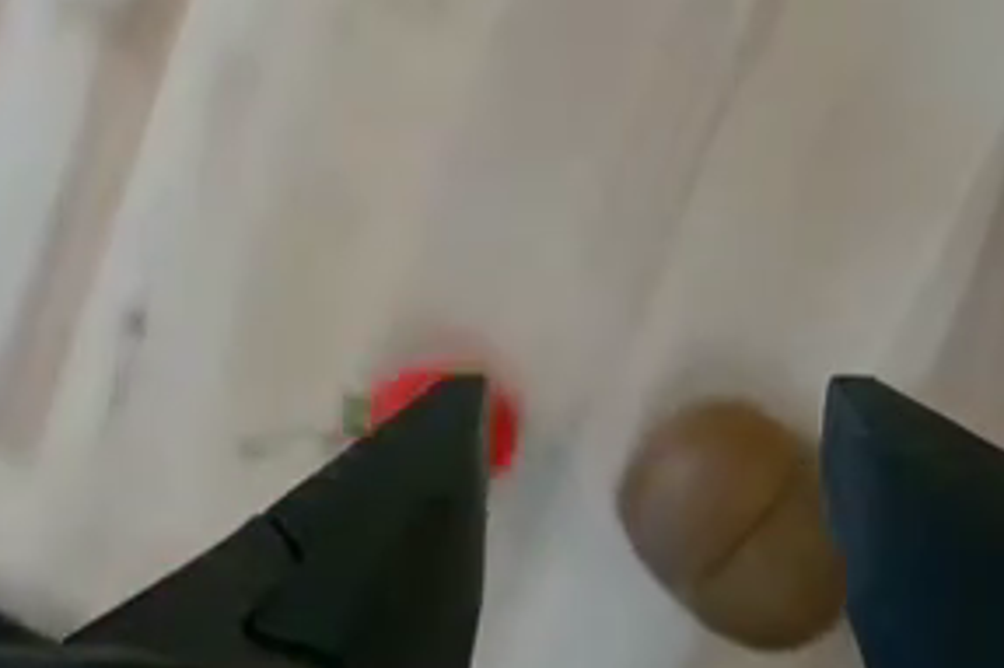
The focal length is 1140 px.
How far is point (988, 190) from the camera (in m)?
0.291
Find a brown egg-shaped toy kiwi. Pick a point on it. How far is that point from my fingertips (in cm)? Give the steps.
Where the fingertips would meet: at (681, 436), depth ≈ 11.0 cm
Brown egg-shaped toy kiwi: at (718, 501), depth ≈ 27.6 cm
Forward = object depth − fingertip depth = 27.6 − 11.0 = 16.6 cm
Right of the fingertips ≈ 2.5 cm
Down from the fingertips ≈ 4.5 cm
Distance = √(forward² + right² + down²) = √(16.6² + 2.5² + 4.5²) = 17.4 cm
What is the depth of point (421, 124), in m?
0.319
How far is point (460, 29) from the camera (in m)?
0.313
